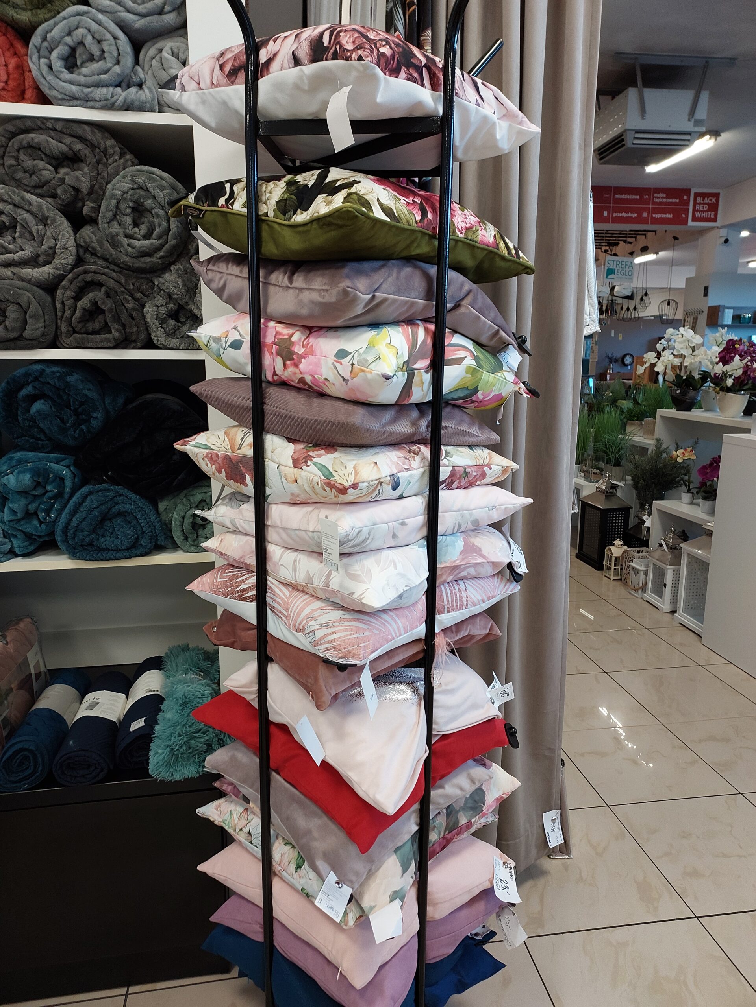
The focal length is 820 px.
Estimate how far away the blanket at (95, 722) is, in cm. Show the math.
Edges: (121, 672), (67, 785)
Physical span ≈ 28.5 cm
Span in the image = √((121 − 67)² + (785 − 672)²) = 125 px
Depth = focal length × physical span ÷ span in the image = 820 × 28.5 ÷ 125 = 187.0 cm
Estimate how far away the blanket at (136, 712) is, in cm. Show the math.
Edges: (155, 656), (129, 769)
Physical span ≈ 26.6 cm
Span in the image = √((155 − 129)² + (769 − 656)²) = 116 px
Depth = focal length × physical span ÷ span in the image = 820 × 26.6 ÷ 116 = 188.0 cm
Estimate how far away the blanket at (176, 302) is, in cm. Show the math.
Edges: (187, 246), (194, 349)
Physical span ≈ 21.8 cm
Span in the image = √((194 − 187)² + (349 − 246)²) = 103 px
Depth = focal length × physical span ÷ span in the image = 820 × 21.8 ÷ 103 = 173.6 cm
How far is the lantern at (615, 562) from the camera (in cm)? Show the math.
Edges: (618, 538), (609, 579)
Physical span ≈ 23.7 cm
Span in the image = √((618 − 609)² + (579 − 538)²) = 42 px
Depth = focal length × physical span ÷ span in the image = 820 × 23.7 ÷ 42 = 462.7 cm
